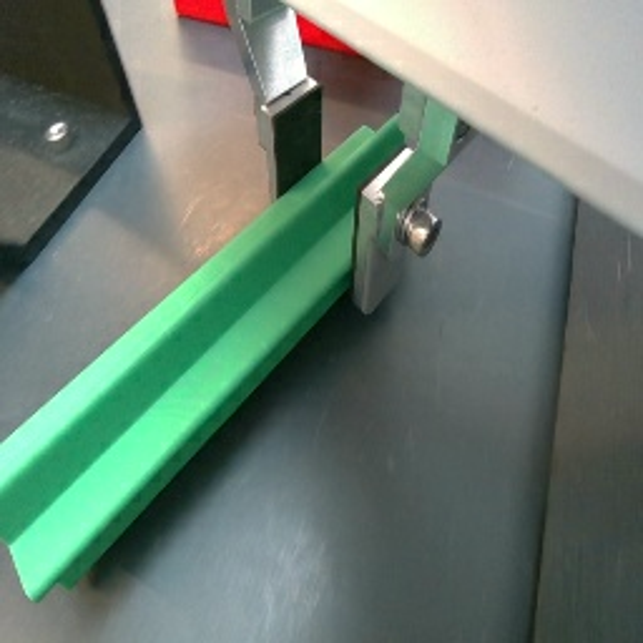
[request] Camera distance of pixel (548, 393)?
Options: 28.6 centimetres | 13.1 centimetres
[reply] 13.1 centimetres
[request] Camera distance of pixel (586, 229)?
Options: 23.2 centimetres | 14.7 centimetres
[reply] 14.7 centimetres
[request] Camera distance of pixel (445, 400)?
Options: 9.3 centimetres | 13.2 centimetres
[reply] 13.2 centimetres
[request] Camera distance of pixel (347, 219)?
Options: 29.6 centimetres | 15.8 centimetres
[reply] 15.8 centimetres
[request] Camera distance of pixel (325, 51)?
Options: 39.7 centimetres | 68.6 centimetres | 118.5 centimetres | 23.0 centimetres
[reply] 23.0 centimetres
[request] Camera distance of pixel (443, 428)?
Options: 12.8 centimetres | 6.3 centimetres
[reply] 12.8 centimetres
